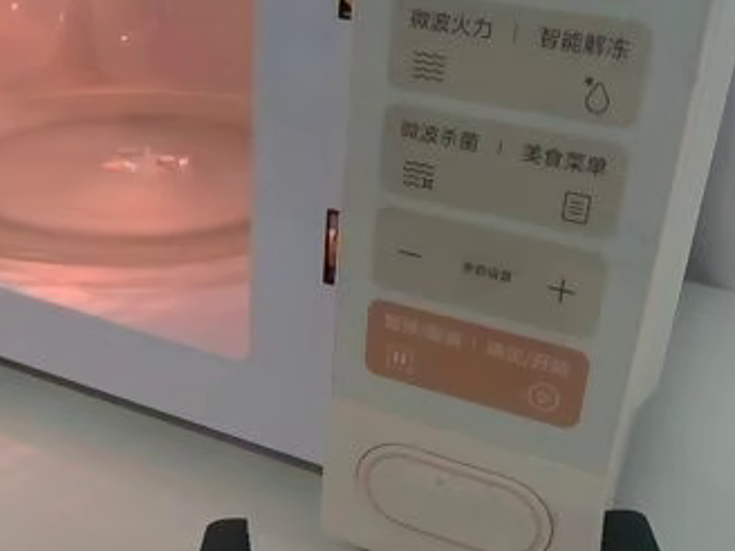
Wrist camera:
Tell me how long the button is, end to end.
5.8 cm
